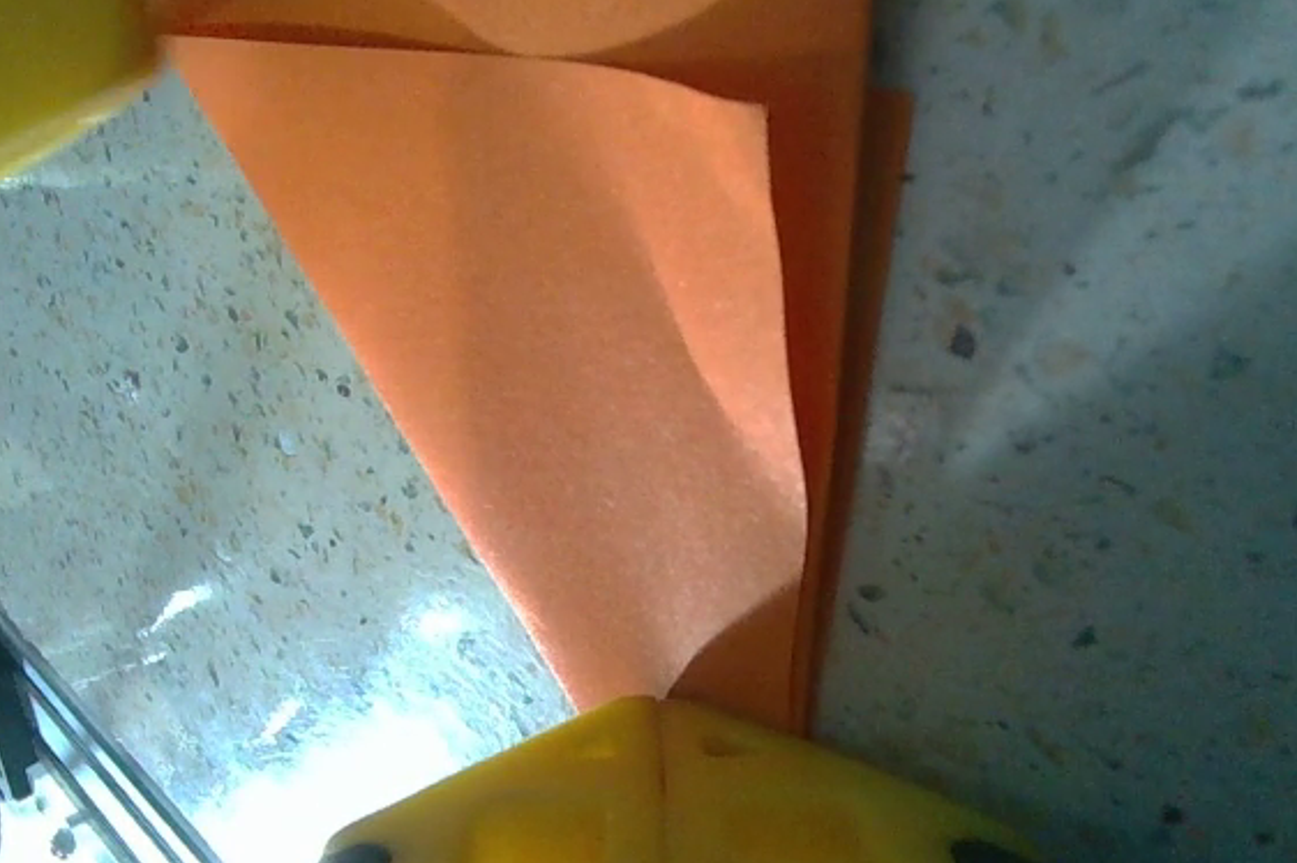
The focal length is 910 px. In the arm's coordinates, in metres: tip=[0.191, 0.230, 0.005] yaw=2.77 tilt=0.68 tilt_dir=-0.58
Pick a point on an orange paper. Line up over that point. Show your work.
Orange paper: pixel (582, 310)
Where the gripper would land: (672, 742)
Error right in the picture ≈ -0.006 m
Error up in the picture ≈ 0.046 m
Picture right, in the arm's axes = (cos(yaw), sin(yaw)) = (cos(2.77), sin(2.77)) = (-0.932, 0.363)
Picture up, in the arm's axes = (-sin(yaw), cos(yaw)) = (-0.363, -0.932)
Move = error right · picture right + error up · picture up = -0.006 · (-0.932, 0.363) + 0.046 · (-0.363, -0.932) = (-0.011, -0.045) m
New position = tip + move = (0.191, 0.230) + (-0.011, -0.045) = (0.180, 0.185) m
Distance to move = √((-0.011)² + (-0.045)²) = 0.046 m
Lined up before moving (within 0.02 m)? 0.046 ≥ 0.02, so no
